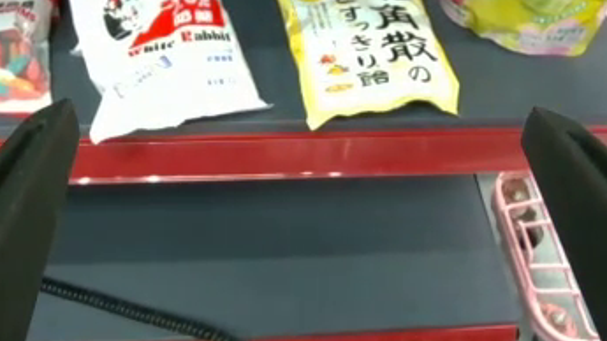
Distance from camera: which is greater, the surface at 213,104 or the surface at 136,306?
The surface at 136,306.
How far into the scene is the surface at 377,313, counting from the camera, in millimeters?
727 mm.
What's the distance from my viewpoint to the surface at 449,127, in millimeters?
448 mm.
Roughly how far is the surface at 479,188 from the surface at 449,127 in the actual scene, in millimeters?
425 mm.
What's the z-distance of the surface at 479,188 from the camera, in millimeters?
846 mm.
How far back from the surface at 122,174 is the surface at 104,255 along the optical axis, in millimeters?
326 mm.
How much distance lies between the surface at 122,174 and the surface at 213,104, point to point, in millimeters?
87 mm.
